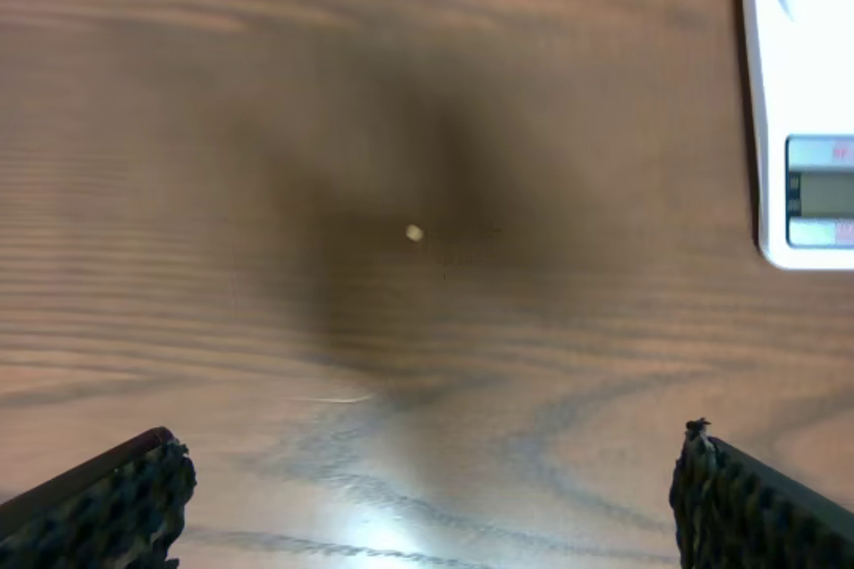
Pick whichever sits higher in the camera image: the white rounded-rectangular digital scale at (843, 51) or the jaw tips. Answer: In the camera image, the white rounded-rectangular digital scale at (843, 51) appears higher than the jaw tips.
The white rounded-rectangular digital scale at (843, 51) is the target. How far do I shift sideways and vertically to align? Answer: Jog 19.6 cm right and 6.4 cm up.
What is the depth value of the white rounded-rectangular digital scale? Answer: Looks like 24.5 cm.
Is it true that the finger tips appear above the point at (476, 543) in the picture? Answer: Yes.
